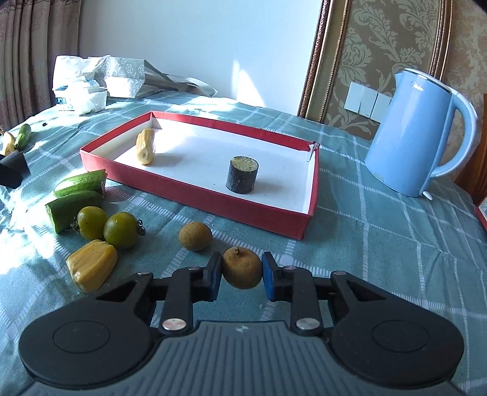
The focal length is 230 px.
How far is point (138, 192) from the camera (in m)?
0.259
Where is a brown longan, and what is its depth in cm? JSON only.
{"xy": [242, 268], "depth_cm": 12.6}
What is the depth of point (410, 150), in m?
0.321
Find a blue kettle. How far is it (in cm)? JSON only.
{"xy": [417, 134], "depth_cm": 30.3}
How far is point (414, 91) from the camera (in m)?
0.279
